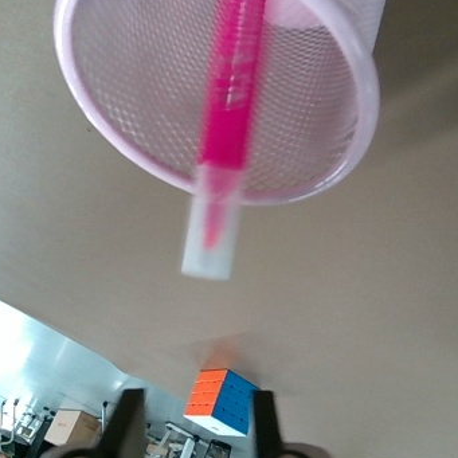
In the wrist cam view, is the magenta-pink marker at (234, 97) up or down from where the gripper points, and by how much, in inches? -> up 3.8in
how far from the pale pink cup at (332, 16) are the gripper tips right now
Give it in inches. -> 4.9in
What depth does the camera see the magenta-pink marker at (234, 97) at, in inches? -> 5.4in
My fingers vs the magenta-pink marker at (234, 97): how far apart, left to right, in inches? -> right 0.5in
